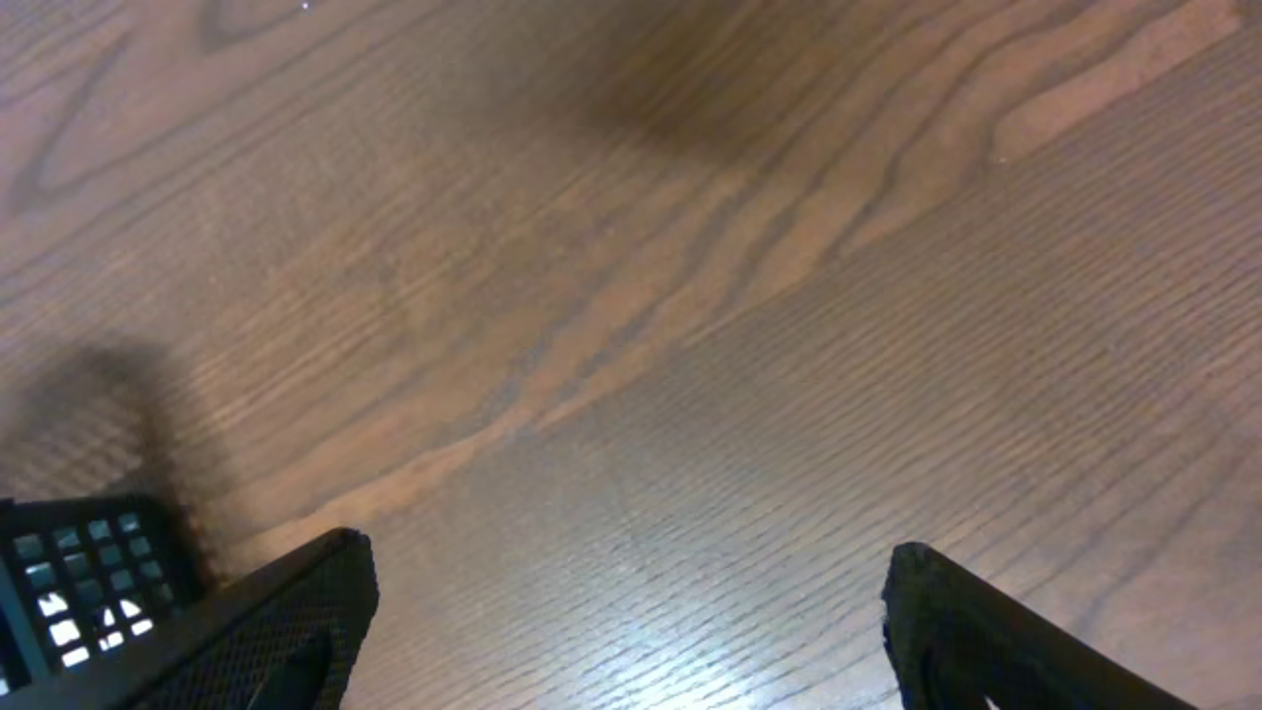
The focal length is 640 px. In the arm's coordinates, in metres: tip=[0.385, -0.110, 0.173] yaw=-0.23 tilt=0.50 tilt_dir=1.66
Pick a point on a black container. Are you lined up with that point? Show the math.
Black container: pixel (99, 570)
Going straight down, the gripper lands at: (699, 454)
Gap right in the picture ≈ -0.251 m
Gap up in the picture ≈ -0.051 m
Picture right, in the arm's axes = (cos(yaw), sin(yaw)) = (cos(-0.23), sin(-0.23)) = (0.974, -0.228)
Picture up, in the arm's axes = (-sin(yaw), cos(yaw)) = (0.228, 0.974)
Move = gap right × picture right + gap up × picture up = -0.251 × (0.974, -0.228) + (-0.051) × (0.228, 0.974) = (-0.256, 0.008) m
Target = tip + move = (0.385, -0.110) + (-0.256, 0.008) = (0.129, -0.102) m
Distance to move = √((-0.256)² + 0.008²) = 0.256 m
Lined up (within 0.02 m)? 0.256 ≥ 0.02, so no
